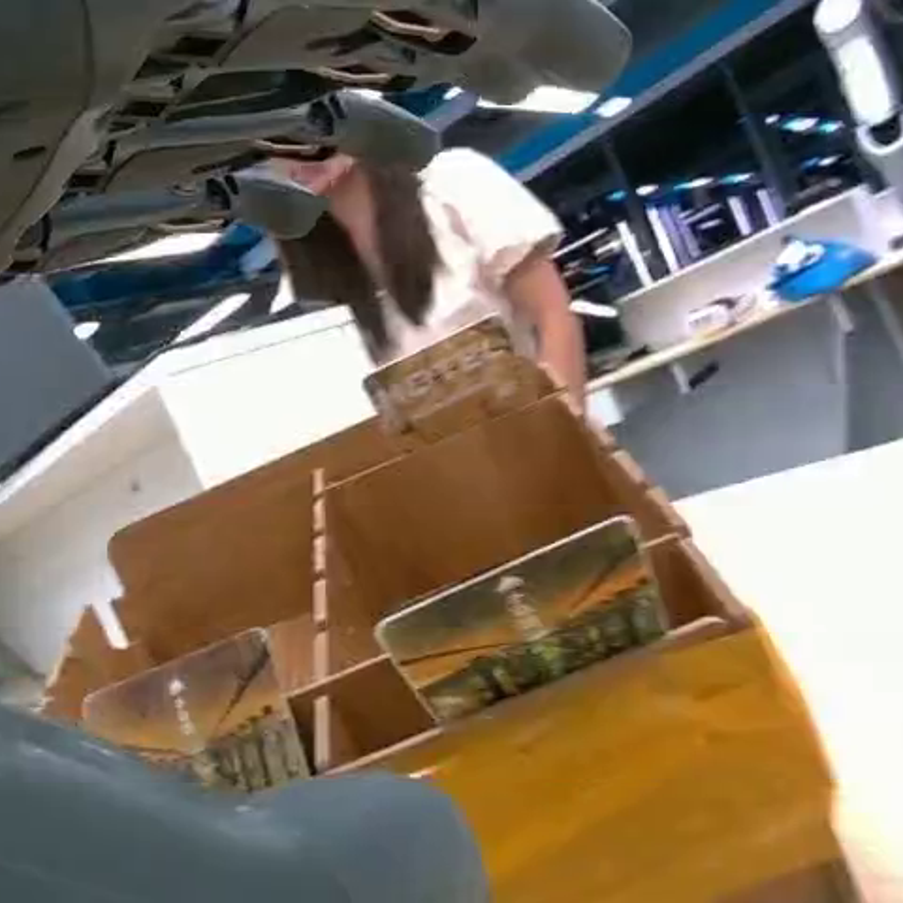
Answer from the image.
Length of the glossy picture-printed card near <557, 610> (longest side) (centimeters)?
5.3
